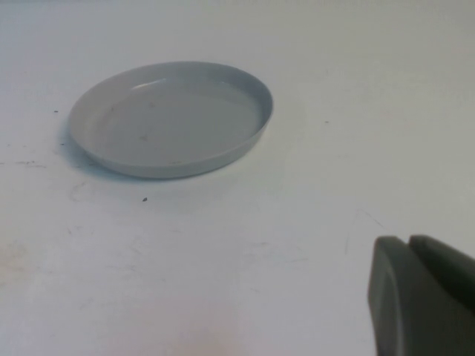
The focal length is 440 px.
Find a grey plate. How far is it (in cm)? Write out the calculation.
Position in the image: (252, 126)
Opposite edges: (67, 126), (271, 115)
Apparent size = √((271 - 67)² + (126 - 115)²) = 204 px
Real size ≈ 18.2 cm
Depth = focal length · real size / apparent size = 440 · 18.2 / 204 = 39.3 cm
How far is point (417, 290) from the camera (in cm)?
8.6
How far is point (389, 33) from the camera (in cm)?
57.6
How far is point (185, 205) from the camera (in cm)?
33.4
